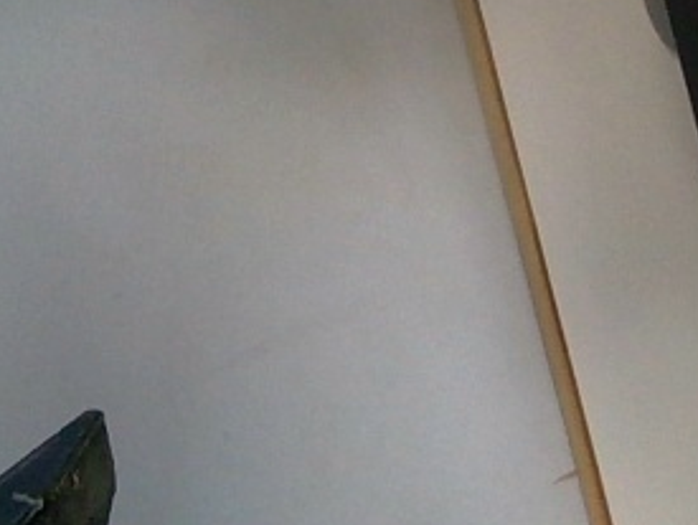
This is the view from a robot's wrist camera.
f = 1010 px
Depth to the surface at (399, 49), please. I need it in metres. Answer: Its depth is about 0.288 metres.
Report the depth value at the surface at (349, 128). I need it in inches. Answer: It's roughly 11.2 inches from the lens.
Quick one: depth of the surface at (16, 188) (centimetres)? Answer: Depth: 26.1 centimetres.
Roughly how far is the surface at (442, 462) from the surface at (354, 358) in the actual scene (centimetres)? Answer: Roughly 3.9 centimetres.
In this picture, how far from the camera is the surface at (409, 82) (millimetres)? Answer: Somewhere near 289 millimetres.
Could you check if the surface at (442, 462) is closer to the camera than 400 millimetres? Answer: Yes.
